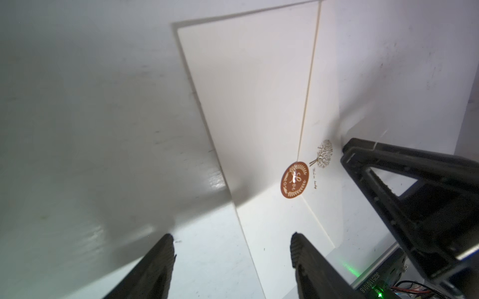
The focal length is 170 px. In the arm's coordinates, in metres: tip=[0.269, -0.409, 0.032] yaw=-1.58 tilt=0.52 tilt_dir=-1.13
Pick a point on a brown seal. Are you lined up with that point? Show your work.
Brown seal: pixel (295, 178)
Spot straight below the gripper: (223, 219)
Gap right in the image ~ 0.062 m
Gap up in the image ~ 0.017 m
Image right, in the arm's axes = (cos(yaw), sin(yaw)) = (cos(-1.58), sin(-1.58)) = (-0.009, -1.000)
Image up, in the arm's axes = (-sin(yaw), cos(yaw)) = (1.000, -0.009)
Move = gap right * image right + gap up * image up = 0.062 * (-0.009, -1.000) + 0.017 * (1.000, -0.009) = (0.016, -0.062) m
New position = tip + move = (0.269, -0.409) + (0.016, -0.062) = (0.285, -0.471) m
Length of the move = sqrt(0.016**2 + (-0.062)**2) = 0.064 m
Lined up (within 0.02 m)? 0.064 >= 0.02, so no
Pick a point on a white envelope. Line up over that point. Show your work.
White envelope: pixel (253, 64)
Spot straight below the gripper: (223, 219)
Gap right in the image ~ 0.018 m
Gap up in the image ~ 0.091 m
Image right, in the arm's axes = (cos(yaw), sin(yaw)) = (cos(-1.58), sin(-1.58)) = (-0.009, -1.000)
Image up, in the arm's axes = (-sin(yaw), cos(yaw)) = (1.000, -0.009)
Move = gap right * image right + gap up * image up = 0.018 * (-0.009, -1.000) + 0.091 * (1.000, -0.009) = (0.091, -0.019) m
New position = tip + move = (0.269, -0.409) + (0.091, -0.019) = (0.360, -0.428) m
Length of the move = sqrt(0.091**2 + (-0.019)**2) = 0.093 m
Already lined up (within 0.02 m)? 0.093 >= 0.02, so no
